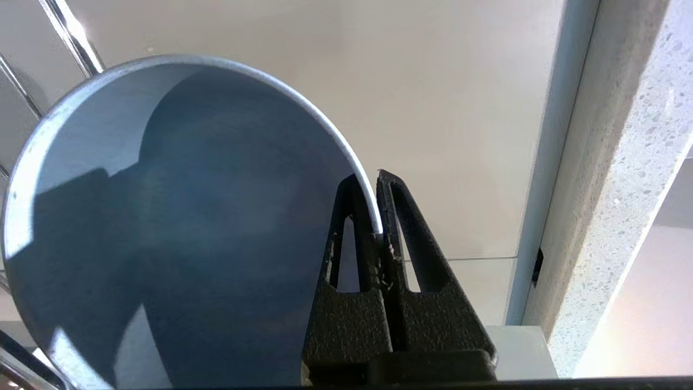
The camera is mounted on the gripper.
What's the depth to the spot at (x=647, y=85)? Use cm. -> 18.7
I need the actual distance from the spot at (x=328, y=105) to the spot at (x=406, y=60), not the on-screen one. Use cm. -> 5.9
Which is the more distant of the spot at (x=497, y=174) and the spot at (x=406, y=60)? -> spot at (x=497, y=174)
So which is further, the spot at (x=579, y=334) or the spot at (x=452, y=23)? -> spot at (x=579, y=334)
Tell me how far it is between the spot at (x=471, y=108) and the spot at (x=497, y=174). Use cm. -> 6.0
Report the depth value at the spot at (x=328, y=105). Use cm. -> 24.1
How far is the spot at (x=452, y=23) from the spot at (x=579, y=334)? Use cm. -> 31.6
